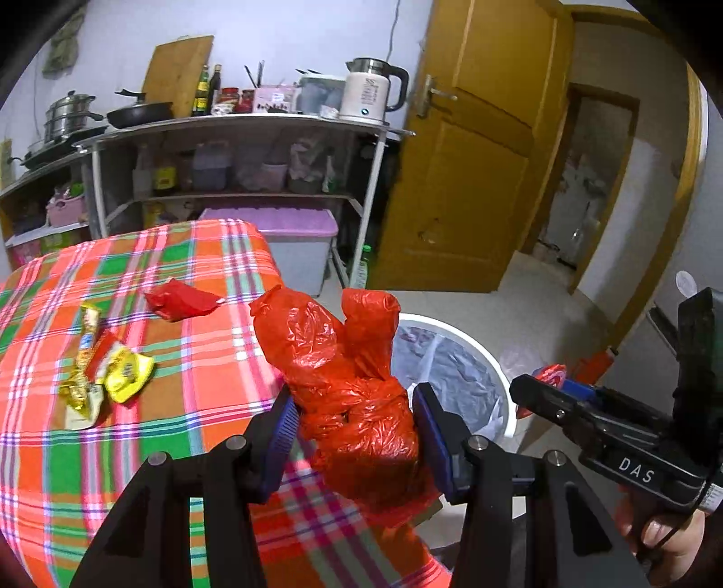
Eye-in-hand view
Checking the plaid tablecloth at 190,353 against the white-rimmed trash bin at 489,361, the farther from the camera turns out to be the white-rimmed trash bin.
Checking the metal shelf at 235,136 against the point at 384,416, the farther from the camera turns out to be the metal shelf at 235,136.
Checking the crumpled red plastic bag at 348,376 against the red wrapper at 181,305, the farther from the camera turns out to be the red wrapper.
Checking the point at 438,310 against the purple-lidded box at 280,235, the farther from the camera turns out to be the point at 438,310.
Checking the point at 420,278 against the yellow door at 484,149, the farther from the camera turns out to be the point at 420,278.
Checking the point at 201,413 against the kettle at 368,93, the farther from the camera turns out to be the kettle at 368,93.
